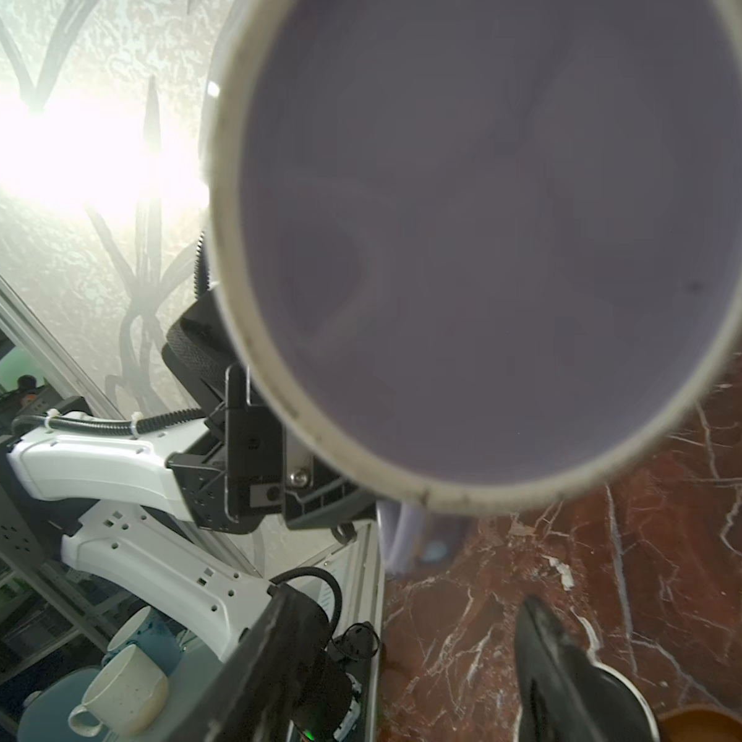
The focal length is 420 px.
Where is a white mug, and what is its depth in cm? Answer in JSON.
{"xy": [125, 694], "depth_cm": 63.9}
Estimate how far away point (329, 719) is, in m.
0.42
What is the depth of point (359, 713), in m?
0.45
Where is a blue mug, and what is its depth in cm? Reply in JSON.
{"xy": [146, 632], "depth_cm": 74.9}
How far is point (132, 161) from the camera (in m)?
0.60
